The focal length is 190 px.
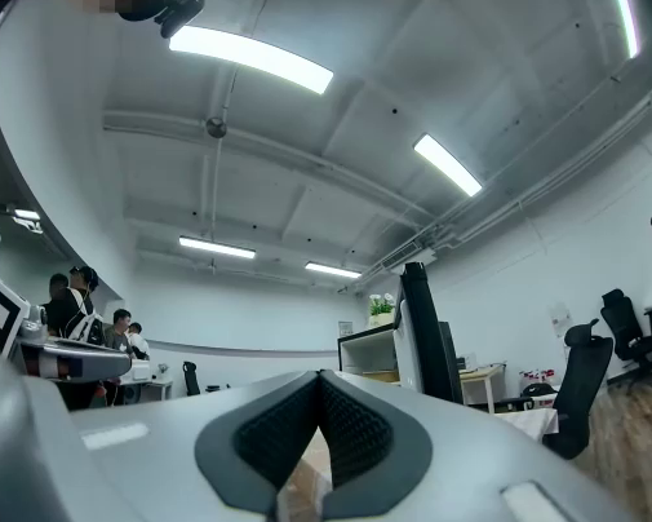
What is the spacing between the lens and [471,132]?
213.1cm

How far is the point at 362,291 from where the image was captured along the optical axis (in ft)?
17.572

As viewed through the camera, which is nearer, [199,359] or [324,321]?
[199,359]

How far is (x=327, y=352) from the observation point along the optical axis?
4259 mm

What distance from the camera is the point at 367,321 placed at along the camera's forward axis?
5082 millimetres

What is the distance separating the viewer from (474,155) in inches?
95.33

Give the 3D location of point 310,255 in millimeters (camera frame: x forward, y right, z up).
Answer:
(3776, -300, 116)

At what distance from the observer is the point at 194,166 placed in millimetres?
2229

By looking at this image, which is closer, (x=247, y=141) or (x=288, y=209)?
(x=247, y=141)

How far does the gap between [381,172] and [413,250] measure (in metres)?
1.487

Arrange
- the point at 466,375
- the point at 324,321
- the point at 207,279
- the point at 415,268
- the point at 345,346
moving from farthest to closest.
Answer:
the point at 324,321 > the point at 207,279 > the point at 466,375 > the point at 345,346 > the point at 415,268

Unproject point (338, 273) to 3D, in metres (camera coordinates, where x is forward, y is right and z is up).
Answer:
(3.741, 0.249, -0.234)

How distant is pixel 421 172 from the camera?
8.854 ft

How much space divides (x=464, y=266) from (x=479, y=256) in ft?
1.092

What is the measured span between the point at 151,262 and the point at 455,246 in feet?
19.359

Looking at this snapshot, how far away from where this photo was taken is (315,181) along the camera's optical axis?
2522mm

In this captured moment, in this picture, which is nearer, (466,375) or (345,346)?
(345,346)

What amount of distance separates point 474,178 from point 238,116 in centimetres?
279.7

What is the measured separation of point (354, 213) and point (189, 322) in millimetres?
3730

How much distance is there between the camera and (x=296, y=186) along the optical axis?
2.804m

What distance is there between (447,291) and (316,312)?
2.897m

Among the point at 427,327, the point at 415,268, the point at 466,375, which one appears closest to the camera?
the point at 427,327

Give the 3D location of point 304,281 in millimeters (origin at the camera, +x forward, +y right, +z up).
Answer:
(4437, -505, -457)
